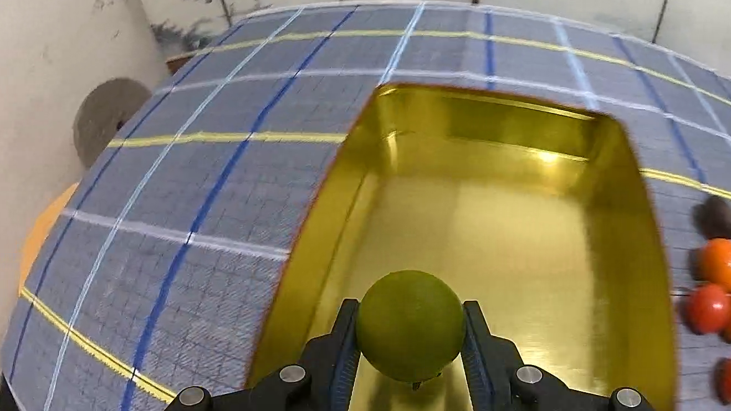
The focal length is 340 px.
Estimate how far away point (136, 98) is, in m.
1.079
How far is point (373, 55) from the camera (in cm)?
34.8
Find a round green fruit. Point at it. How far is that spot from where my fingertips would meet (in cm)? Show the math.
Where the fingertips would meet: pixel (407, 309), depth ≈ 13.1 cm
Round green fruit: pixel (408, 331), depth ≈ 9.7 cm
Ahead = object depth - fingertip depth = 9.7 - 13.1 = -3.4 cm
Right of the fingertips ≈ 0.0 cm
Down from the fingertips ≈ -0.2 cm
Straight-line distance = √(ahead² + right² + down²) = √((-3.4)² + 0.0² + (-0.2)²) = 3.4 cm
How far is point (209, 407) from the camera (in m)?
0.062
